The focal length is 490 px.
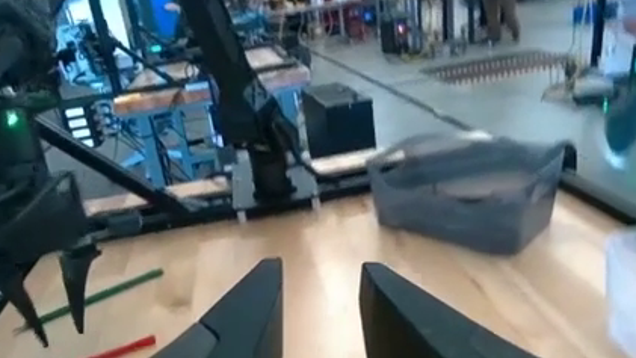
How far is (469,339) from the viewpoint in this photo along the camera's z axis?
0.072 meters

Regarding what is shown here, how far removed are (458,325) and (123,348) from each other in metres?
0.441

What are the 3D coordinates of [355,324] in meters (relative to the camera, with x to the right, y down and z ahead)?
(0.034, 0.134, 0.450)

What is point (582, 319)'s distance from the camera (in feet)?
1.396

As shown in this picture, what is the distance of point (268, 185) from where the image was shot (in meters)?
0.702

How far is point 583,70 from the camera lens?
3956 millimetres

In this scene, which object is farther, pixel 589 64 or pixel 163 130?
pixel 589 64

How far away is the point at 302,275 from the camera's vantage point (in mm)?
536

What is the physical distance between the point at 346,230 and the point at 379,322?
531 mm

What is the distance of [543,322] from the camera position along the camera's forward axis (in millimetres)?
426

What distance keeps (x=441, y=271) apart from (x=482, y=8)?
5.384 meters

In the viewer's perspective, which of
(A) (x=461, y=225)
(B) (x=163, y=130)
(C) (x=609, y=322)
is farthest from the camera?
(B) (x=163, y=130)

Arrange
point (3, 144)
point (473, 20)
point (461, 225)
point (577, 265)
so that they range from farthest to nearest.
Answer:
1. point (473, 20)
2. point (461, 225)
3. point (577, 265)
4. point (3, 144)

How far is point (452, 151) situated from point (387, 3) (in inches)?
200.27

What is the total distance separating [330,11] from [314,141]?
10.416 ft

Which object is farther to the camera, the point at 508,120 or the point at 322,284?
the point at 508,120

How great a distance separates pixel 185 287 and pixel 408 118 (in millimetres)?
3507

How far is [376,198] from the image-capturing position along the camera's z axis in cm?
61.2

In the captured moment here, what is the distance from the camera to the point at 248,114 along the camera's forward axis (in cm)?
63.5

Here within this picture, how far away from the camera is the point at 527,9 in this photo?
5.878 metres

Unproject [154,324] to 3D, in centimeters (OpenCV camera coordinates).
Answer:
(-16.7, 14.8, 48.0)

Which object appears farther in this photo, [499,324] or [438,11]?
[438,11]

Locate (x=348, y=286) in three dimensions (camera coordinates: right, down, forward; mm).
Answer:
(30, 111, 506)
